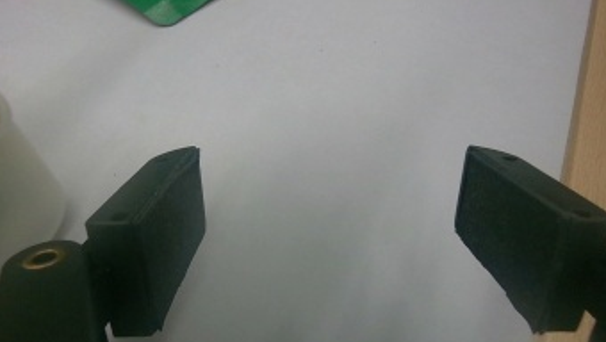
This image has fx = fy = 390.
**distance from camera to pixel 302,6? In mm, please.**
Pixel 302,6 sits about 245 mm away.

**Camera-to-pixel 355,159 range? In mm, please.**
It's about 166 mm away.

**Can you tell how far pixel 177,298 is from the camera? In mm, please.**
I'd estimate 133 mm.

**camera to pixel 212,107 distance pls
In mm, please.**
192 mm.

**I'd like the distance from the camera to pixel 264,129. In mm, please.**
181 mm.

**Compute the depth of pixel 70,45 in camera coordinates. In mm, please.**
That's 232 mm.

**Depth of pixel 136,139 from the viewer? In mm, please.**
Maybe 181 mm.

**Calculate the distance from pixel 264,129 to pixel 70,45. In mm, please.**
About 142 mm apart.

